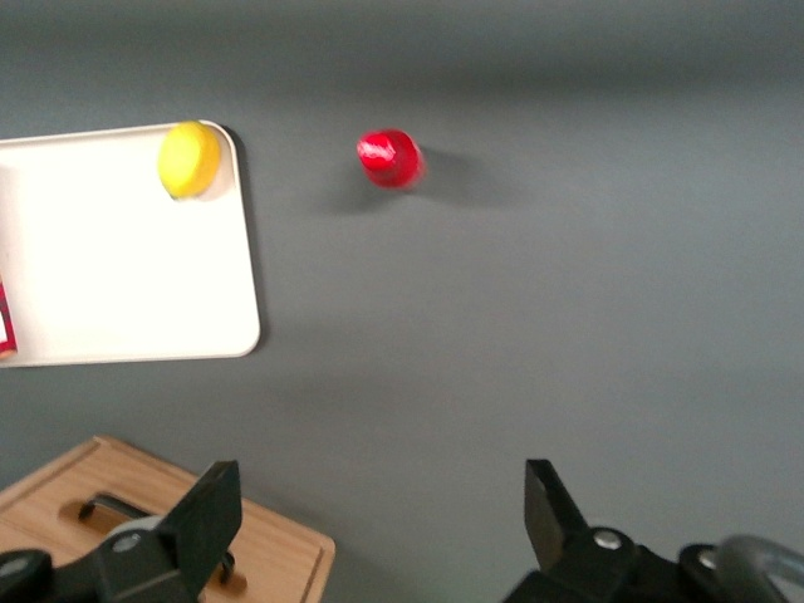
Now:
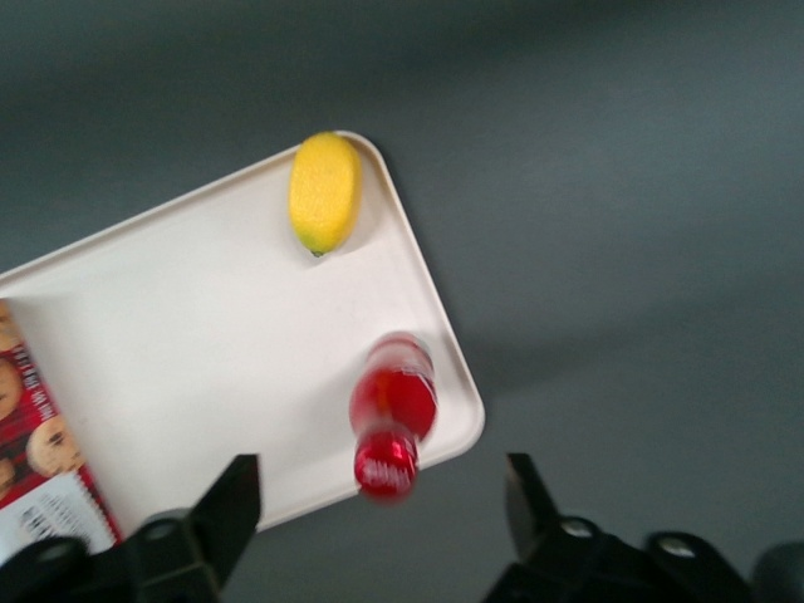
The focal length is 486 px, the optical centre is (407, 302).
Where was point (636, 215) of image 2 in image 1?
[396, 241]
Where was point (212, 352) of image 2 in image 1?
[99, 238]
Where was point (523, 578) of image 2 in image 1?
on the gripper
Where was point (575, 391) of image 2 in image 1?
[325, 344]
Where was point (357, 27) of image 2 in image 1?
[246, 53]
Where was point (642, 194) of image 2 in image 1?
[404, 228]
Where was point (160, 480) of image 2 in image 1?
[46, 309]
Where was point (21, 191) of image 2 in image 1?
[1, 90]
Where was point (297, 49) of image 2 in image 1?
[203, 55]
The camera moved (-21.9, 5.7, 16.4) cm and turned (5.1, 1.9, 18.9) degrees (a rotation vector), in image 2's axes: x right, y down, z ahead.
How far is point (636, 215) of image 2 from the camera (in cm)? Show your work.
Same point in image 1: (396, 241)
Lens distortion: small
Without the rotation = (396, 241) rotated by (-5.1, -1.9, -18.9) degrees = (368, 293)
Shift in x = 368 - 636 = -268 px
Pixels from centre = 368 - 407 = -39 px
Depth = (focal length * move right - pixels from centre * move ahead) / shift = (486 * (-21.9) - (-39) * 16.4) / (-268) = (-10643.4 - (-639.6)) / (-268) = -10003.8 / (-268) = 37.3 cm
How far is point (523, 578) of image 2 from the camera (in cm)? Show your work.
Same point in image 1: it moves with the camera, so can't triangulate
Depth by eye ≈ 7.8 cm
